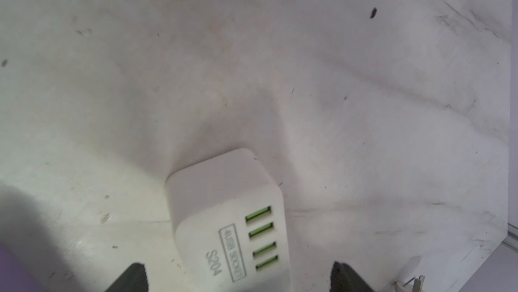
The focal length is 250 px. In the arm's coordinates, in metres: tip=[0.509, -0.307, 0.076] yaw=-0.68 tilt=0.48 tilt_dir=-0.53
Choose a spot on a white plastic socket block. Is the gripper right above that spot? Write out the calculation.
White plastic socket block: pixel (224, 195)
Where the gripper would land: (225, 243)
Offset right in the picture ≈ 0.002 m
Offset up in the picture ≈ 0.020 m
Picture right, in the arm's axes = (cos(yaw), sin(yaw)) = (cos(-0.68), sin(-0.68)) = (0.778, -0.629)
Picture up, in the arm's axes = (-sin(yaw), cos(yaw)) = (0.629, 0.778)
Move = offset right × picture right + offset up × picture up = 0.002 × (0.778, -0.629) + 0.020 × (0.629, 0.778) = (0.014, 0.014) m
New position = tip + move = (0.509, -0.307) + (0.014, 0.014) = (0.523, -0.293) m
Distance to move = √(0.014² + 0.014²) = 0.01980 m
Lined up (within 0.02 m)? 0.01980 < 0.02, so yes
